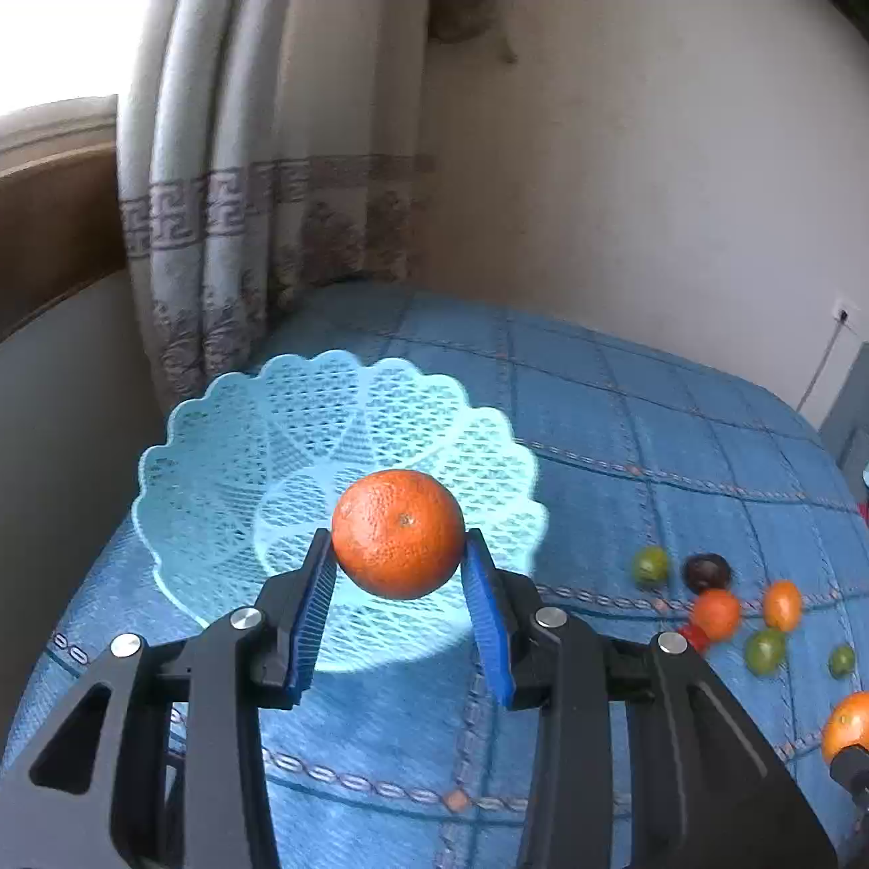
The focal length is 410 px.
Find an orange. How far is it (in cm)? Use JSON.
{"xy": [398, 523], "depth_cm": 10.6}
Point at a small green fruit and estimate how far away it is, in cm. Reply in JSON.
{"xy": [650, 562], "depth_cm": 22.4}
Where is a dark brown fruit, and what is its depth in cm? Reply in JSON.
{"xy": [706, 571], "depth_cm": 20.9}
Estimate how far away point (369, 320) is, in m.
0.445
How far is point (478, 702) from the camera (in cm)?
17.4
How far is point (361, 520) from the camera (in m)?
0.108
